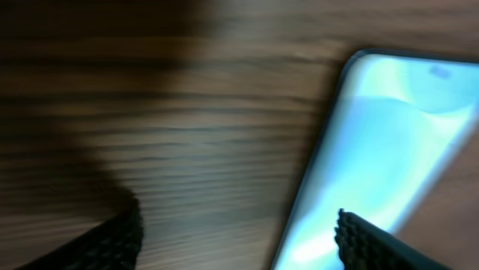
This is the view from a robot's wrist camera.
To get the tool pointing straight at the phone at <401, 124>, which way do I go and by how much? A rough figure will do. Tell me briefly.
That's 7 centimetres to the right and 3 centimetres up.

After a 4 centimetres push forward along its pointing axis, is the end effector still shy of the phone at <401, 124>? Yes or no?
No.

